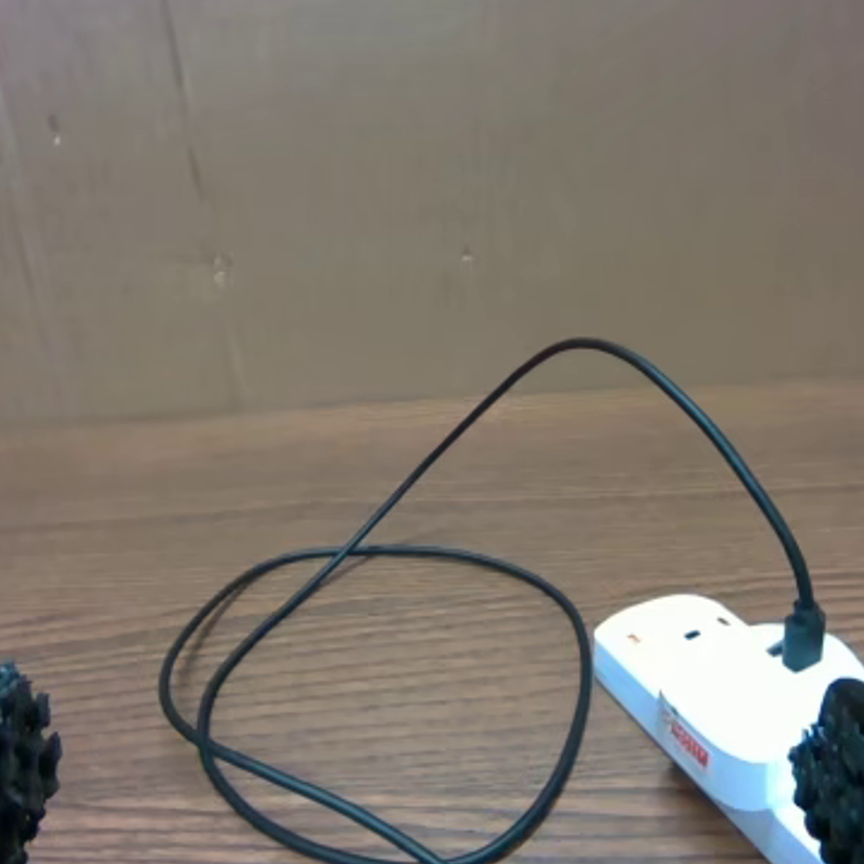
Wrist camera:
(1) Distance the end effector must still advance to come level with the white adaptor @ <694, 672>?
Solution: 13.8 centimeters.
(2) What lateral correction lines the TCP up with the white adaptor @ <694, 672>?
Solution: Right: 8.7 centimeters.
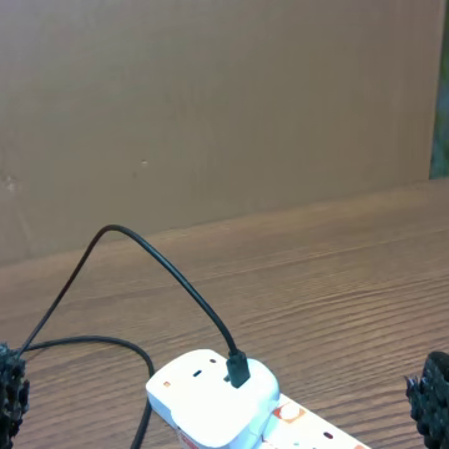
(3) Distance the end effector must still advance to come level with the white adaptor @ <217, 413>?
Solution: 10.6 centimeters.
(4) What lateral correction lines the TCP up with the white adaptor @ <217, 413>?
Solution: Left: 0.6 centimeters.
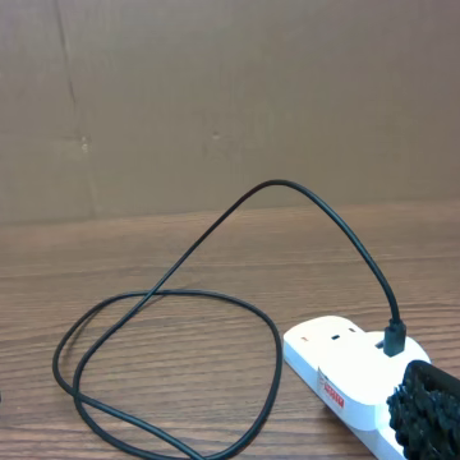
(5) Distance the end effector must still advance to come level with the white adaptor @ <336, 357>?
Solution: 13.8 centimeters.
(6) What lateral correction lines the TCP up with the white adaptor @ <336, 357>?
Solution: Right: 8.7 centimeters.
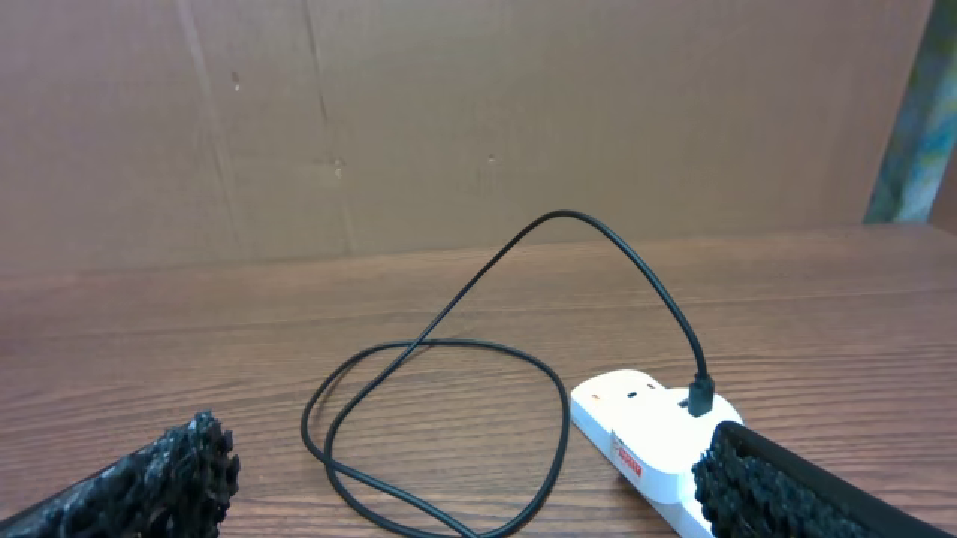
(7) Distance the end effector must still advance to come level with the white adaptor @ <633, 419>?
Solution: 13.9 centimeters.
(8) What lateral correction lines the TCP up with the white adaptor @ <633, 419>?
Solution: Right: 8.8 centimeters.
